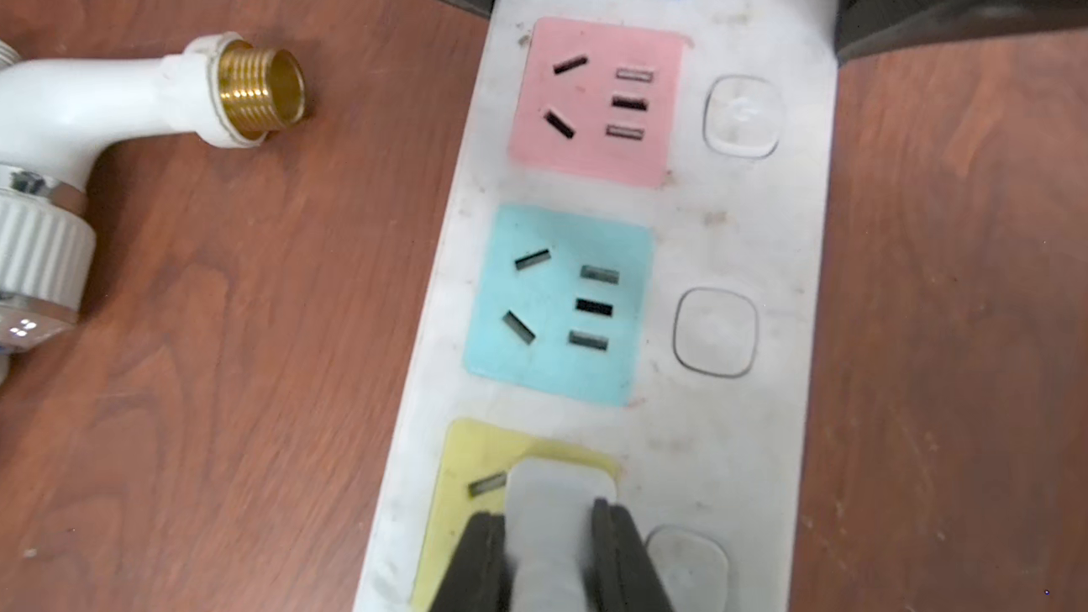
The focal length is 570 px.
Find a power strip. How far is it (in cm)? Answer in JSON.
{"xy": [615, 335], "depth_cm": 11.1}
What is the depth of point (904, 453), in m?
0.13
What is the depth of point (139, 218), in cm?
15.7
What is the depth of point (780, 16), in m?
0.12
